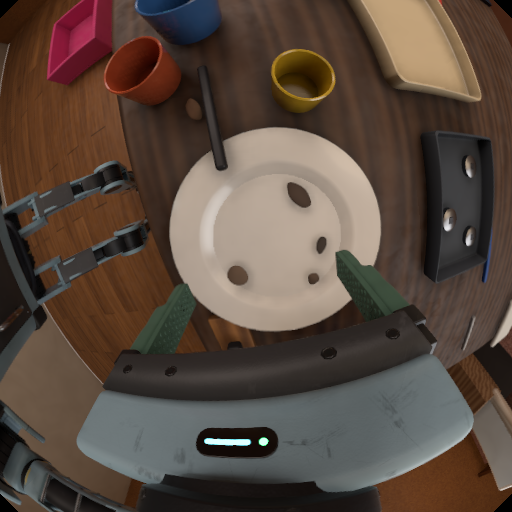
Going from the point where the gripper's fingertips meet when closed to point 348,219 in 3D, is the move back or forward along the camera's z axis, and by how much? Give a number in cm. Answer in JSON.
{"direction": "forward", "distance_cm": 7.8}

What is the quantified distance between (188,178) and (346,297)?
248 millimetres

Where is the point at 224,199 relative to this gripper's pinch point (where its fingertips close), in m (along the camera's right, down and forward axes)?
(-0.040, -0.082, 0.080)

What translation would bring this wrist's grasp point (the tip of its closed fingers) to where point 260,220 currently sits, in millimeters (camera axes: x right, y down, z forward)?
(1, -59, 90)

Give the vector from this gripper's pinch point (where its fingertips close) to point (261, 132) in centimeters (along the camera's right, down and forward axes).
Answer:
(0.2, -14.5, 4.1)

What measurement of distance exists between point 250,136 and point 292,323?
243 mm

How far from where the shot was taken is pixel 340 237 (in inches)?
9.66

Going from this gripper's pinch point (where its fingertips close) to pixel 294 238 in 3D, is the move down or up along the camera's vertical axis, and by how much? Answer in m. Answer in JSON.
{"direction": "up", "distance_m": 0.038}

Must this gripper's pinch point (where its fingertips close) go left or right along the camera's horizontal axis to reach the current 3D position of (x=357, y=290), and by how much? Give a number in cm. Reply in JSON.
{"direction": "right", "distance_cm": 5.1}

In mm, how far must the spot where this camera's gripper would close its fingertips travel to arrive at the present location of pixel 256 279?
120

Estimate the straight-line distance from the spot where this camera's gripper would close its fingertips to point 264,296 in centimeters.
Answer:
13.3

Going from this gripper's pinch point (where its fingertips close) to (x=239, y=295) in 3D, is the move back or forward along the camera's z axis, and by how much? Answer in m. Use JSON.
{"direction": "forward", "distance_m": 0.121}

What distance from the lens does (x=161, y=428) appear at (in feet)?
0.12

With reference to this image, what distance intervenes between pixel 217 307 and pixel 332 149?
0.24 m

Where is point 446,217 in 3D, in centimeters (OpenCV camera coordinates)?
(28.0, -5.7, 21.6)

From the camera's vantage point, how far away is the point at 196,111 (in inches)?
7.52

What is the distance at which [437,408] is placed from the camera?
25mm

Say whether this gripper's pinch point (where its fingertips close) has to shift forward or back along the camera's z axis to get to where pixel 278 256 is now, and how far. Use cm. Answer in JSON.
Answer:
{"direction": "forward", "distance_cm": 10.6}

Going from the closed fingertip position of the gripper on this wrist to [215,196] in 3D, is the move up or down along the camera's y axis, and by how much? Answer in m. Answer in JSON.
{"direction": "up", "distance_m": 0.083}

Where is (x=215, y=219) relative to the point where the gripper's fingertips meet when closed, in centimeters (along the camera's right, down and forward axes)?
(-5.2, -6.0, 9.0)
